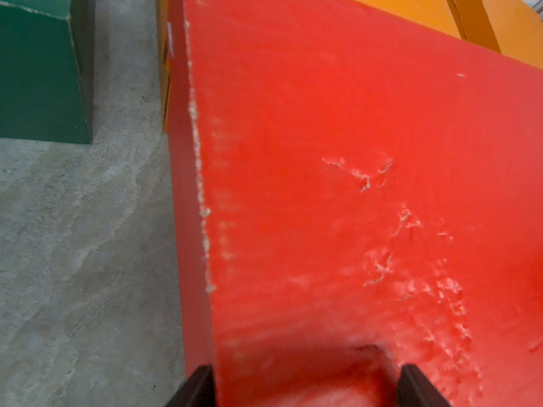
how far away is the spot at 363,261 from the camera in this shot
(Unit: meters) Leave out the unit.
0.094

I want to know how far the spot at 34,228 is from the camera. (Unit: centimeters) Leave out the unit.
22.5

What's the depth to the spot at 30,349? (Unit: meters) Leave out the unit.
0.202

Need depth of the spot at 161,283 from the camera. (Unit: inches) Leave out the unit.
9.4

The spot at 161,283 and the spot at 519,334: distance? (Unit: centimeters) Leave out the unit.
22.7

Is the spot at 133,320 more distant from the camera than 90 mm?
Yes.

